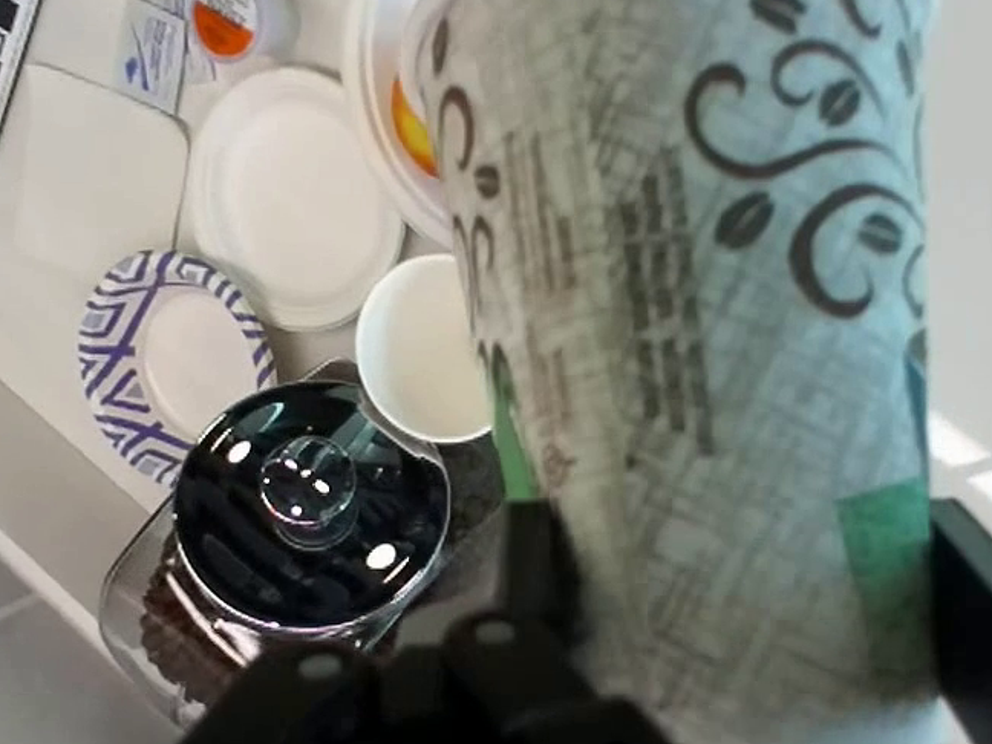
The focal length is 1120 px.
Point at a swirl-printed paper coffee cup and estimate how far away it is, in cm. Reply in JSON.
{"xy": [671, 35], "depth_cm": 13.7}
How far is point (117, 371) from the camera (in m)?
0.723
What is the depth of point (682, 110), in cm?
13.8
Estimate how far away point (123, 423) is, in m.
0.730
